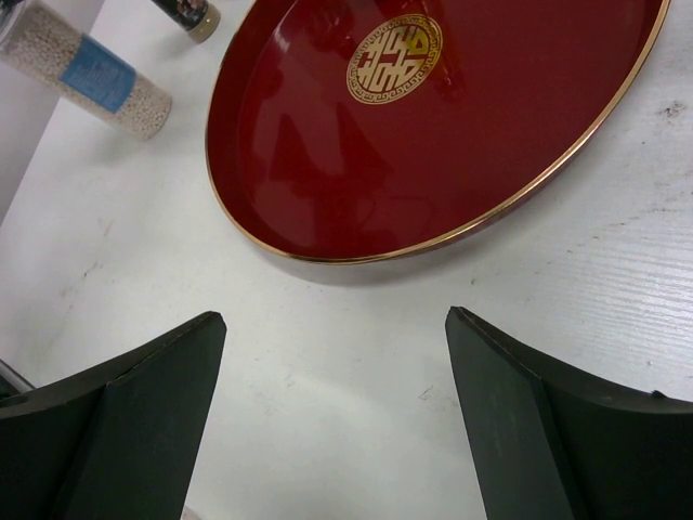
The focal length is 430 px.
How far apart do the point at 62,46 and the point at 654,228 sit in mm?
432

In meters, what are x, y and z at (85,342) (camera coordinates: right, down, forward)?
(-0.238, 0.071, 0.381)

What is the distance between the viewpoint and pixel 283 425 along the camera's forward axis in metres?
0.247

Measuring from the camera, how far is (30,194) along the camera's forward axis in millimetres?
557

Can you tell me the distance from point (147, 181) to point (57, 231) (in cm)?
16.2

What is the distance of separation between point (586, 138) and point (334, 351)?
0.538ft

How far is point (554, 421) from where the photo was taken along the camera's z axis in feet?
0.236

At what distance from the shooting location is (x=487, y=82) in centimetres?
23.9

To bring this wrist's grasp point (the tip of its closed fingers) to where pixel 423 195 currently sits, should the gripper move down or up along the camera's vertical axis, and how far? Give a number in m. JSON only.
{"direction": "up", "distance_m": 0.057}

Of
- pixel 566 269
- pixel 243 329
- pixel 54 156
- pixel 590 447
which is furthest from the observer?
pixel 54 156

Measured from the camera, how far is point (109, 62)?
1.230 feet

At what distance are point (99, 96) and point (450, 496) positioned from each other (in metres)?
0.414

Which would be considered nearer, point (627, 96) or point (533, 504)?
point (533, 504)

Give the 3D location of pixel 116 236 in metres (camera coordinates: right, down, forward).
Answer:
(-0.224, -0.026, 0.407)

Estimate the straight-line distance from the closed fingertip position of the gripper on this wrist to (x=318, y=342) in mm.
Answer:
106

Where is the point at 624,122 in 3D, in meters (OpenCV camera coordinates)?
(0.130, -0.067, 0.199)

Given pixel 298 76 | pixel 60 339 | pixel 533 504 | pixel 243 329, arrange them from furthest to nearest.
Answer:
pixel 60 339 → pixel 298 76 → pixel 243 329 → pixel 533 504

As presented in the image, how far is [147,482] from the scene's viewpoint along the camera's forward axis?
9.2 cm

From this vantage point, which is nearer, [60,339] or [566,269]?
[566,269]

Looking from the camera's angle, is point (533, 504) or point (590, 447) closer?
point (590, 447)

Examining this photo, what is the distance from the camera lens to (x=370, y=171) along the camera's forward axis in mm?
263

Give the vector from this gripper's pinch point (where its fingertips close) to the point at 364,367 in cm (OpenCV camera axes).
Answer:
(1.4, 3.7, 8.2)

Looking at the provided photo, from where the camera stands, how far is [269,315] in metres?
0.277

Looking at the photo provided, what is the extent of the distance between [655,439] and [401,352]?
177 millimetres

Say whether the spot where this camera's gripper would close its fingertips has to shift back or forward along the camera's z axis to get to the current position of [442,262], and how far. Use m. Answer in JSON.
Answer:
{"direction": "forward", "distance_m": 0.077}

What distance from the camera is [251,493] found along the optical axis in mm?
244

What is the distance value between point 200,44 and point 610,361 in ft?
1.482
